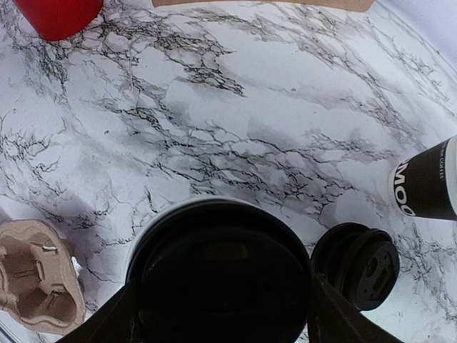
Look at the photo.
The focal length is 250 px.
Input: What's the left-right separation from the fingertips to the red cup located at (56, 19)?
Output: 19.9 centimeters left.
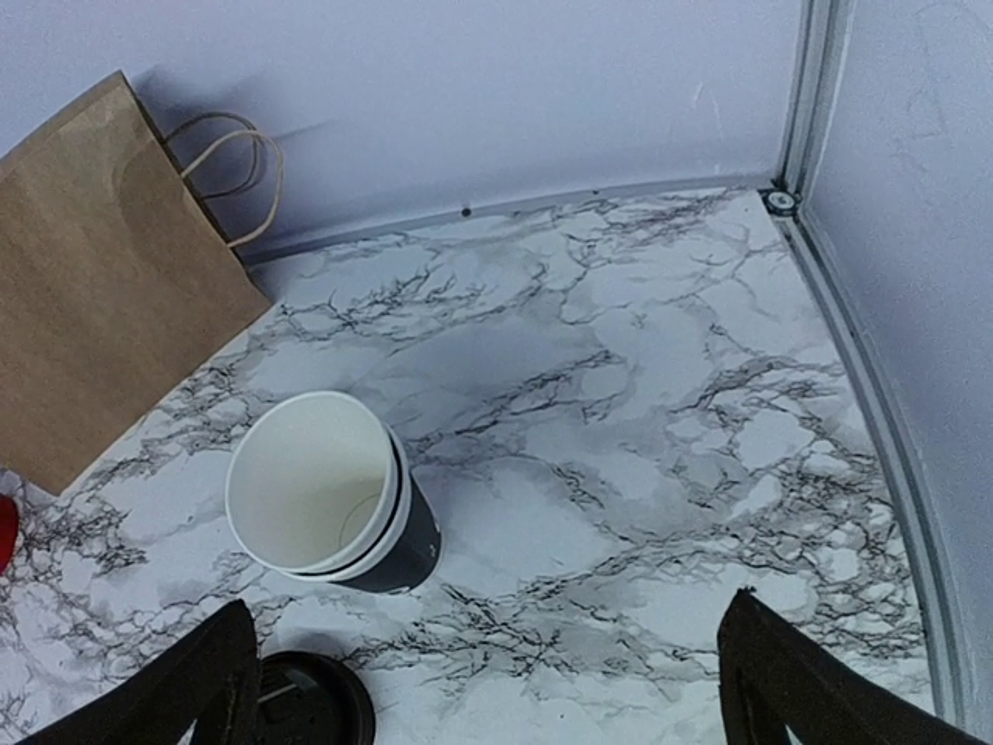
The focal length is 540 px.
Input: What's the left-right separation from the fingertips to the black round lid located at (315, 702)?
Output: 9.5 centimeters left.
